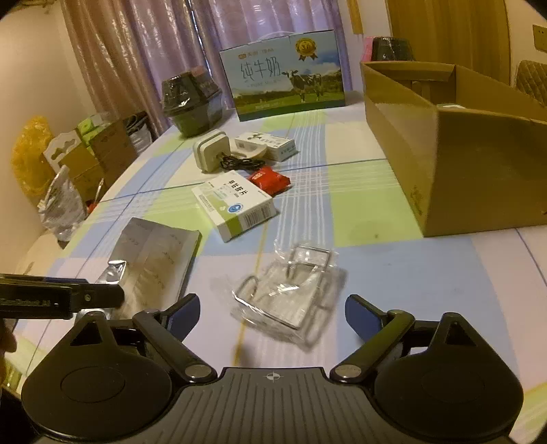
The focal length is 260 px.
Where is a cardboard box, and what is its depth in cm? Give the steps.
Location: (234, 204)
Endpoints: (208, 215), (259, 188)
Span in the image = sqrt((259 - 208)^2 + (215 - 188)^2) = 58 px
True span: about 7.0 cm
Depth = focal length * true span / span in the image = 260 * 7.0 / 58 = 31.4 cm
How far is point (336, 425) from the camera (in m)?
0.040
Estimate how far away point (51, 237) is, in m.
1.067
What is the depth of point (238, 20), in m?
1.086
